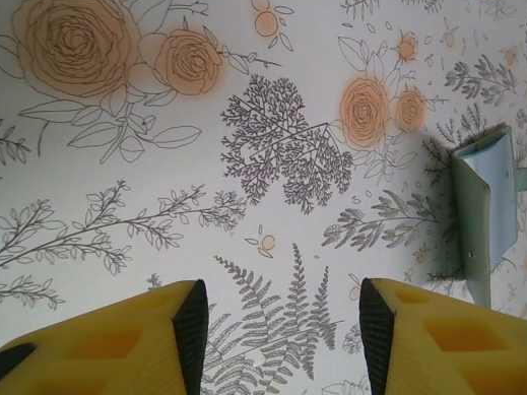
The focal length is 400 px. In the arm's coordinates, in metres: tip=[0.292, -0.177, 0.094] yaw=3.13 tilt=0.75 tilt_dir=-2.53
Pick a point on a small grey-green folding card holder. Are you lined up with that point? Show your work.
Small grey-green folding card holder: pixel (477, 197)
Where the gripper would land if it went straight down: (161, 232)
Gap right in the image: about 0.178 m
Gap up in the image: about -0.001 m
Image right, in the arm's axes = (cos(yaw), sin(yaw)) = (cos(3.13), sin(3.13)) = (-1.000, 0.012)
Image up, in the arm's axes = (-sin(yaw), cos(yaw)) = (-0.012, -1.000)
Move = gap right * image right + gap up * image up = 0.178 * (-1.000, 0.012) + (-0.001) * (-0.012, -1.000) = (-0.178, 0.003) m
New position = tip + move = (0.292, -0.177) + (-0.178, 0.003) = (0.114, -0.174) m
Distance to move = sqrt((-0.178)^2 + 0.003^2) = 0.178 m
Lined up (within 0.02 m)? 0.178 >= 0.02, so no
